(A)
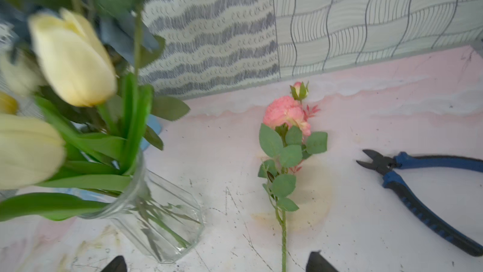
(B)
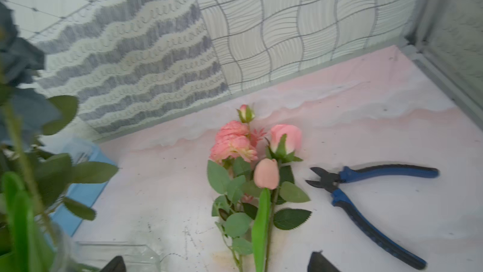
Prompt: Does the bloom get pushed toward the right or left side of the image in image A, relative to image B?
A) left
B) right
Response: A) left

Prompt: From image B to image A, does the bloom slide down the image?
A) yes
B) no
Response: B) no

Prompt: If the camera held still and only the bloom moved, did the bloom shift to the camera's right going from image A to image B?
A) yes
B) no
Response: A) yes

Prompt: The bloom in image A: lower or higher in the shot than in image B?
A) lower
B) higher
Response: B) higher

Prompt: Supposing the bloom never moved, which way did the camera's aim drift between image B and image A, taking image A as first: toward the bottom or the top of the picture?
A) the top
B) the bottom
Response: A) the top

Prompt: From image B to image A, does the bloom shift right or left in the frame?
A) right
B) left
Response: B) left

